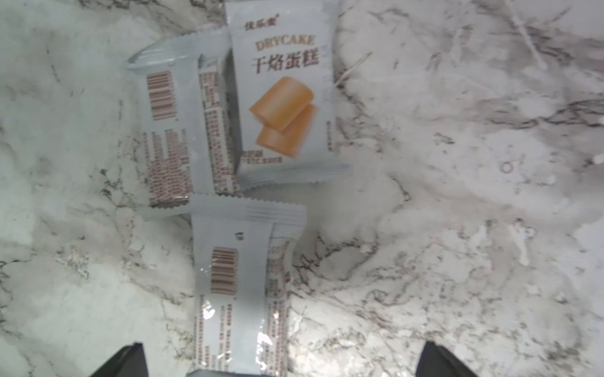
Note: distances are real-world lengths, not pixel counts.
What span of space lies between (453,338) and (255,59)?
0.155 meters

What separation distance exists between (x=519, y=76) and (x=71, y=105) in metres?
0.222

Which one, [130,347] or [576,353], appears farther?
[576,353]

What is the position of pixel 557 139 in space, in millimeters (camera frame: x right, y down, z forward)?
(117, -21, 153)

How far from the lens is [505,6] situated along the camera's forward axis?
152 mm

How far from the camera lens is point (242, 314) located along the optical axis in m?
0.139

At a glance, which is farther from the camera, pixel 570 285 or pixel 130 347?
pixel 570 285

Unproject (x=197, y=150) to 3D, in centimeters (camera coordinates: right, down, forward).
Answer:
(-4.8, -1.6, 13.6)

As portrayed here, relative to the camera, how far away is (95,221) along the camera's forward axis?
5.99 inches

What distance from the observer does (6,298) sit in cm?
15.2

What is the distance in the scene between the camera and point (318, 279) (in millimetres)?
154

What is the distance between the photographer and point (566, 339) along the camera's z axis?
0.508ft

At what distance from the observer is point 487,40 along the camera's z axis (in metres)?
0.153

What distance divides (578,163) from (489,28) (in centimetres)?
7.2

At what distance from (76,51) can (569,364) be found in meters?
0.283

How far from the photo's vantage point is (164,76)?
0.136 m

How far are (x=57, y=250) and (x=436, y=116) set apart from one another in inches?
8.03

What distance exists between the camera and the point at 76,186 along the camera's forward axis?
152 millimetres

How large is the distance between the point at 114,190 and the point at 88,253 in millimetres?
34

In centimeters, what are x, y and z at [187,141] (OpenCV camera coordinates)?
(-5.2, -2.0, 13.6)
